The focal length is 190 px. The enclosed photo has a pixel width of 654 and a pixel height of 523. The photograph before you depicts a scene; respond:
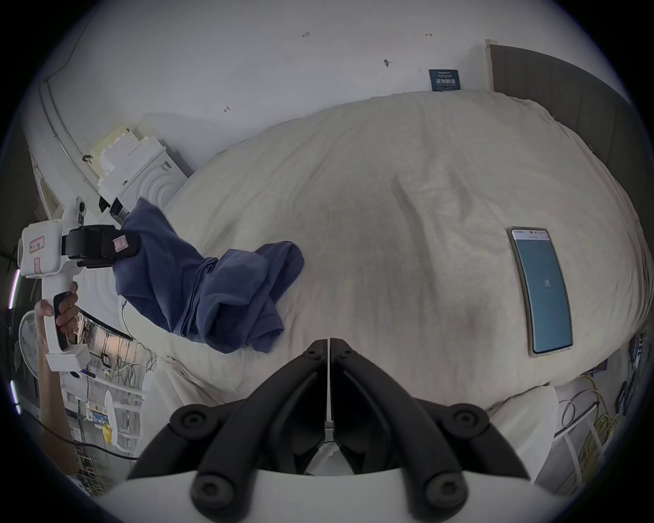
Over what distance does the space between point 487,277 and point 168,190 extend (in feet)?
5.509

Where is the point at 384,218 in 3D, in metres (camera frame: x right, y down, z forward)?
(0.082, -0.062, 0.263)

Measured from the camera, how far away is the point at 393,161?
326 millimetres

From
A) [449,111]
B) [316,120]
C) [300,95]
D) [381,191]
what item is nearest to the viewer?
[381,191]

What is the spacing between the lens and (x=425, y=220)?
0.776 feet

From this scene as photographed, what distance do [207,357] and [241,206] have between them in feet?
1.118

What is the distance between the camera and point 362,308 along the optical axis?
20.9 centimetres

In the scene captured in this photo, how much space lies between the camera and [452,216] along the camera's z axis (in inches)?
8.84

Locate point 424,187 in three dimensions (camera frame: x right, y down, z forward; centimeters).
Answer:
(15.5, -11.7, 26.6)

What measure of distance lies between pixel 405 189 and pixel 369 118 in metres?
0.415

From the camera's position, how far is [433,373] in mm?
148

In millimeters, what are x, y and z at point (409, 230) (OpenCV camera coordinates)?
(110, -41, 238)

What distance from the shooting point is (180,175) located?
3.713 ft

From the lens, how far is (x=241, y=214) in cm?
40.8

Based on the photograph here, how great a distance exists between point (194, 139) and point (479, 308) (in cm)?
174.2

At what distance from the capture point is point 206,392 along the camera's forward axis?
0.859 feet

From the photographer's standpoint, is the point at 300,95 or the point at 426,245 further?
the point at 300,95

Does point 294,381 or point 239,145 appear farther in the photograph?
point 239,145

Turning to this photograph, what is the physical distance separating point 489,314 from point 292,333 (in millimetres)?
226

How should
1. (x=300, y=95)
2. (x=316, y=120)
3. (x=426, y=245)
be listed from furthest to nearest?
(x=300, y=95) → (x=316, y=120) → (x=426, y=245)

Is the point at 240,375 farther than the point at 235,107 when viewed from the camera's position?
No

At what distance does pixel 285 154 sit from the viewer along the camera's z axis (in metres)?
0.525

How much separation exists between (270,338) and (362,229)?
190 mm
